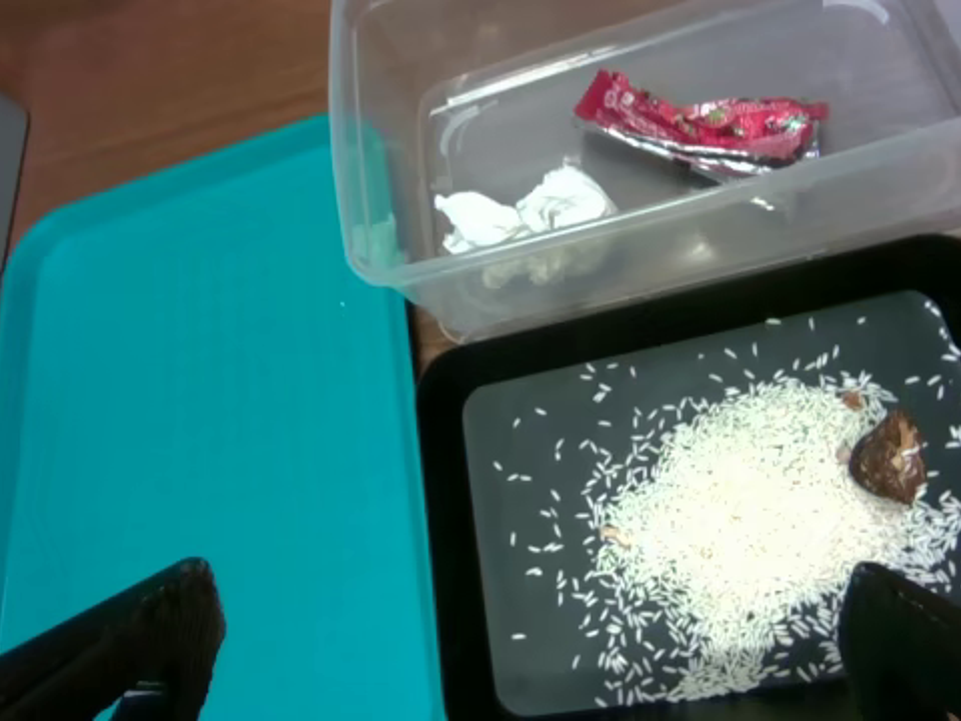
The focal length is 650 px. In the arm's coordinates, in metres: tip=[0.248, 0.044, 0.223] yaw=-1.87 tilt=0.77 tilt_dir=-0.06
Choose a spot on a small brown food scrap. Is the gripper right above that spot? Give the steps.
Small brown food scrap: at (885, 463)
Where the gripper would land: (640, 578)
Error right in the image ≈ 0.106 m
Error up in the image ≈ 0.046 m
Image right, in the arm's axes = (cos(yaw), sin(yaw)) = (cos(-1.87), sin(-1.87)) = (-0.295, -0.956)
Image up, in the arm's axes = (-sin(yaw), cos(yaw)) = (0.956, -0.295)
Move = error right × image right + error up × image up = 0.106 × (-0.295, -0.956) + 0.046 × (0.956, -0.295) = (0.013, -0.115) m
Goal = tip + move = (0.248, 0.044) + (0.013, -0.115) = (0.261, -0.071) m
Distance to move = √(0.013² + (-0.115)²) = 0.116 m
Lined up (within 0.02 m)? 0.116 ≥ 0.02, so no
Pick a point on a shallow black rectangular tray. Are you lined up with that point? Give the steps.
Shallow black rectangular tray: at (935, 267)
Where the gripper would land: (640, 578)
Error right in the image ≈ 0.144 m
Error up in the image ≈ 0.138 m
Image right, in the arm's axes = (cos(yaw), sin(yaw)) = (cos(-1.87), sin(-1.87)) = (-0.295, -0.956)
Image up, in the arm's axes = (-sin(yaw), cos(yaw)) = (0.956, -0.295)
Move = error right × image right + error up × image up = 0.144 × (-0.295, -0.956) + 0.138 × (0.956, -0.295) = (0.089, -0.178) m
Goal = tip + move = (0.248, 0.044) + (0.089, -0.178) = (0.337, -0.134) m
Distance to move = √(0.089² + (-0.178)²) = 0.199 m
Lined up (within 0.02 m)? 0.199 ≥ 0.02, so no
